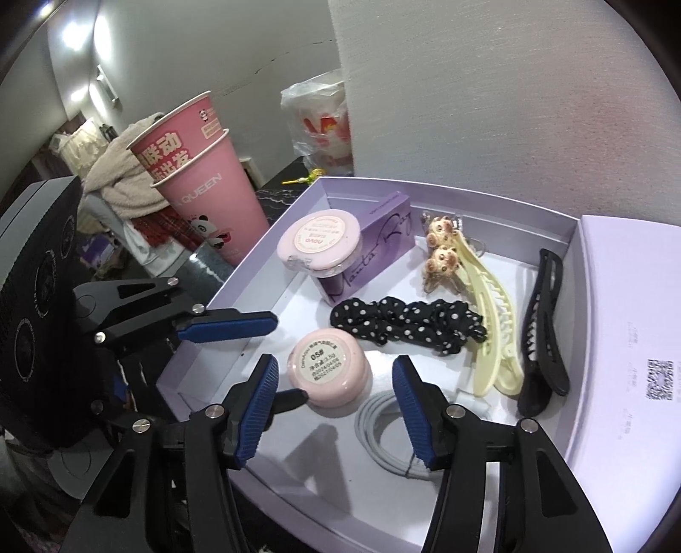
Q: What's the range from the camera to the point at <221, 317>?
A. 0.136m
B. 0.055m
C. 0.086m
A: A. 0.136m
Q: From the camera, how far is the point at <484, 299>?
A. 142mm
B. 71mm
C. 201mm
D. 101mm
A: A. 142mm
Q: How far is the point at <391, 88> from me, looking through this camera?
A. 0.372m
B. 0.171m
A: B. 0.171m
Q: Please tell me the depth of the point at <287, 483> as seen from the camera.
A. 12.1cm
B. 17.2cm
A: A. 12.1cm
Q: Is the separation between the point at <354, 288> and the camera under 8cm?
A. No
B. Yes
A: A. No
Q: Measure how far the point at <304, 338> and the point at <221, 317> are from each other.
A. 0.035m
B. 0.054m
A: B. 0.054m
